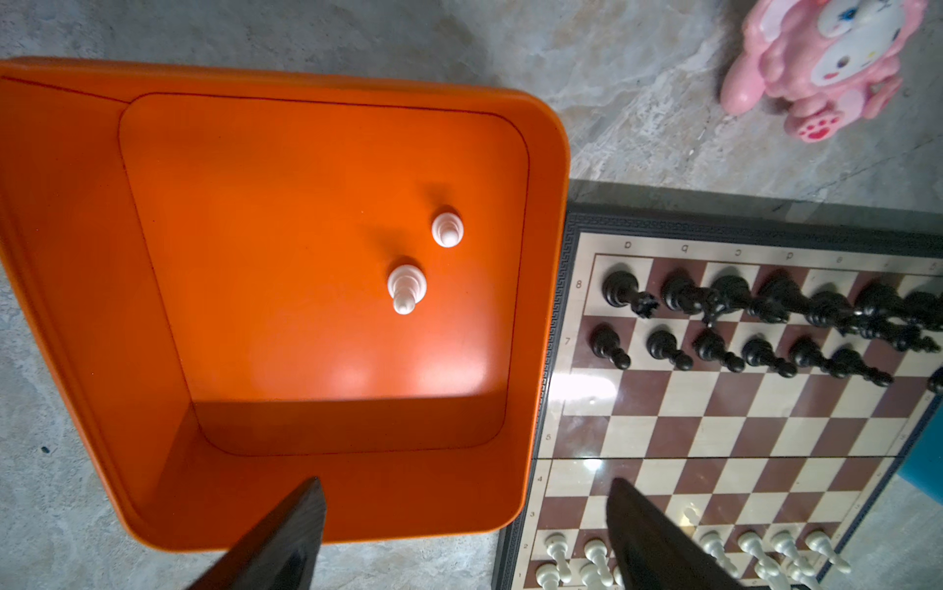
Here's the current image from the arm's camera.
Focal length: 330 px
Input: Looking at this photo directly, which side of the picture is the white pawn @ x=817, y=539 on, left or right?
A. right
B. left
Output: A.
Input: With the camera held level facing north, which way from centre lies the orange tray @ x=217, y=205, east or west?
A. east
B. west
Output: B.
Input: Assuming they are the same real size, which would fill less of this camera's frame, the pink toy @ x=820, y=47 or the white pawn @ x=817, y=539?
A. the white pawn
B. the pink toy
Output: A.
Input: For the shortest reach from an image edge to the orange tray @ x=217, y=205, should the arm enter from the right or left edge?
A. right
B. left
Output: B.
